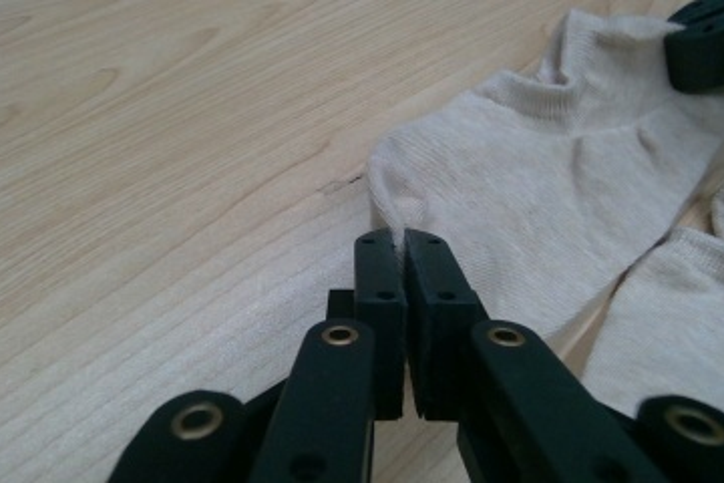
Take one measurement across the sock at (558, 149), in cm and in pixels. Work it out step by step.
Actual span ≈ 8.3 cm
Edges: (488, 79), (652, 243)
Span in the image = √((652 - 488)² + (243 - 79)²) = 232 px
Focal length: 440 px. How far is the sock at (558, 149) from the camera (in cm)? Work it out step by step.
Distance from the camera = focal length · actual span / span in the image = 440 · 8.3 / 232 = 15.7 cm
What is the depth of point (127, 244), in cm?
14.9
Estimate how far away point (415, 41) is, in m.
0.211
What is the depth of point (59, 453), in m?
0.116
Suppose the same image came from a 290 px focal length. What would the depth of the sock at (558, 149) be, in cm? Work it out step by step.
Distance from the camera = focal length · actual span / span in the image = 290 · 8.3 / 232 = 10.4 cm
